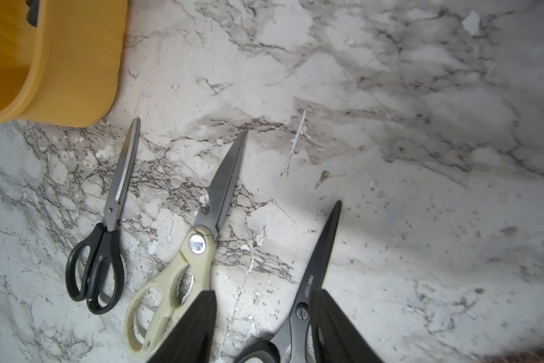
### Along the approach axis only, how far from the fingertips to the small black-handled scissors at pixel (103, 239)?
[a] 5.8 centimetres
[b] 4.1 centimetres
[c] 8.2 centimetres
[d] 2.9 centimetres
[c] 8.2 centimetres

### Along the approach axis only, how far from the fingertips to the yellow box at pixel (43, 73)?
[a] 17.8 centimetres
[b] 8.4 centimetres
[b] 8.4 centimetres

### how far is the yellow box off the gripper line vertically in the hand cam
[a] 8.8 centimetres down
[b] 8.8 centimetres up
[b] 8.8 centimetres up

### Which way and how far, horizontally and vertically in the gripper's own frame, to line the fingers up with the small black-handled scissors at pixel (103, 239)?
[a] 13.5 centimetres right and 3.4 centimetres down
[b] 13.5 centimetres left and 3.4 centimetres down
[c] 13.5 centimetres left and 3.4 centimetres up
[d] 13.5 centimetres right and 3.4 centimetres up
[b] 13.5 centimetres left and 3.4 centimetres down

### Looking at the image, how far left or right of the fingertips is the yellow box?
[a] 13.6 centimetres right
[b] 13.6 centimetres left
[b] 13.6 centimetres left

